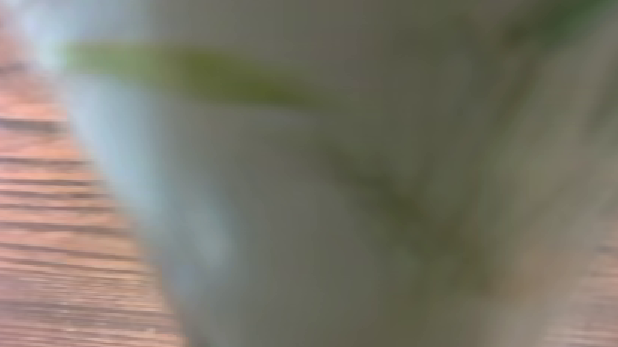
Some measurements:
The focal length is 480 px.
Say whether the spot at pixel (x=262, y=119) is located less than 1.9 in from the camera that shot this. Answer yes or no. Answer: no
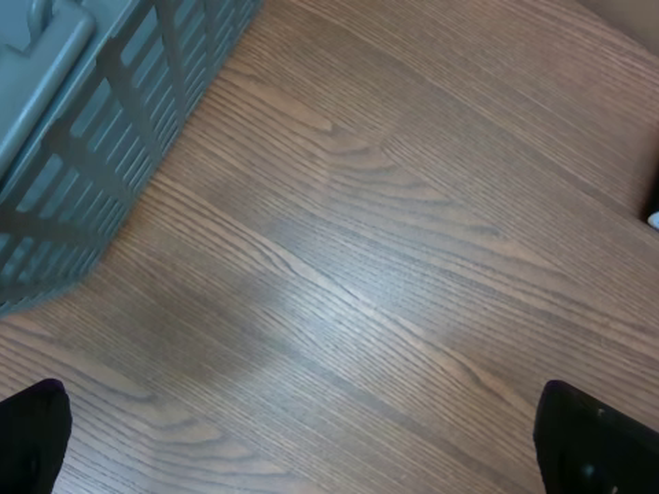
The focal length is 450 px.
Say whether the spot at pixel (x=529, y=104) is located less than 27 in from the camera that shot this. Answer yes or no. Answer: yes
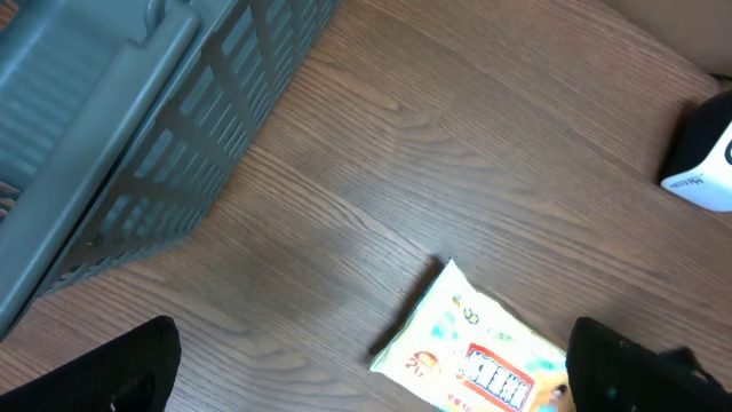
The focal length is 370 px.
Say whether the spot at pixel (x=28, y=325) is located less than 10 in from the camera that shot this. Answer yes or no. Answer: no
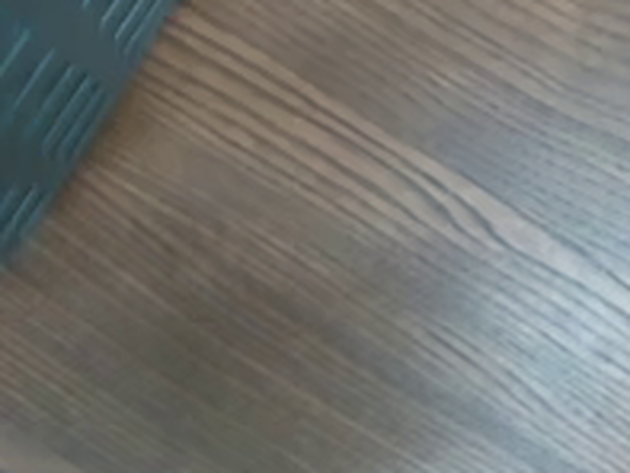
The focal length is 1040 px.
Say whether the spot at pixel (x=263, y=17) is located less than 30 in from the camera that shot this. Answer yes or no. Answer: yes
